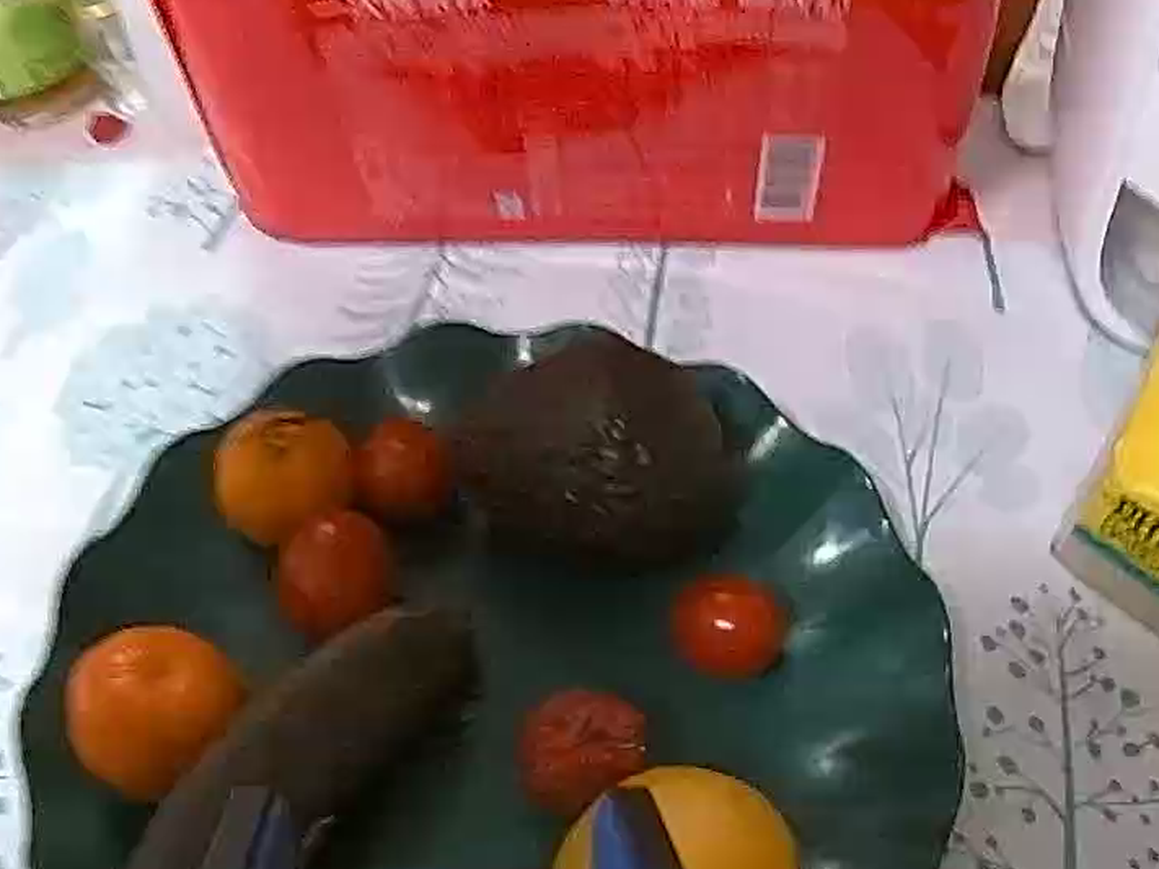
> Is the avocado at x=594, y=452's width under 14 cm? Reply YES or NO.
YES
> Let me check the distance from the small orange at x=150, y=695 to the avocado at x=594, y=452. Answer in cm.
It comes to 12.3 cm.
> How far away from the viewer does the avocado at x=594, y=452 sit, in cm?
24.2 cm.
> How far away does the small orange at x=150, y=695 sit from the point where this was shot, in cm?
It's roughly 23.1 cm from the lens.
